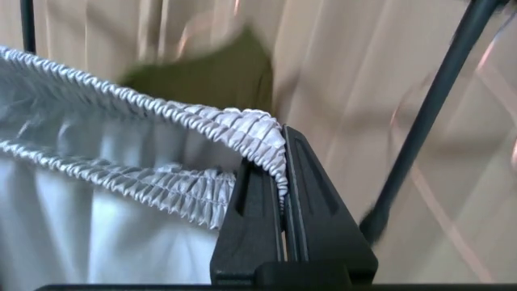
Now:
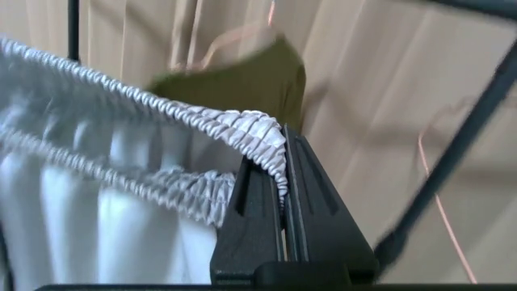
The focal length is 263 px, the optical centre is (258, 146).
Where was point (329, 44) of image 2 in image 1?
[298, 34]
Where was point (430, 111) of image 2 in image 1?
[399, 93]
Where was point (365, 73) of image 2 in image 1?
[335, 59]
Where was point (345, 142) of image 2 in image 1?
[321, 130]
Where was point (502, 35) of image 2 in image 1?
[456, 14]
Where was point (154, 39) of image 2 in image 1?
[119, 40]
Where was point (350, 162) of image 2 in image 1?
[328, 149]
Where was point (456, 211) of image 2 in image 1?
[432, 188]
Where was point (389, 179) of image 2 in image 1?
[367, 163]
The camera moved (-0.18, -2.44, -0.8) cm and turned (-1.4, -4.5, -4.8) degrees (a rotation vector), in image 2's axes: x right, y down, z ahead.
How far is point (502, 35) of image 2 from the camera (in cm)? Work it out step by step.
Same point in image 1: (456, 14)
Lens distortion: small
Without the rotation = (456, 14) rotated by (1.4, 4.5, 4.8) degrees = (505, 16)
Disparity in y = 16 - 35 = -19 px
Pixels from centre = 16 - 146 = -130 px
Depth = (focal length * move down - pixels from centre * move ahead) / disparity = (263 * (-2.44) - (-130) * (-0.8)) / (-19) = (-641.72 - 104) / (-19) = -745.72 / (-19) = 39.2 cm
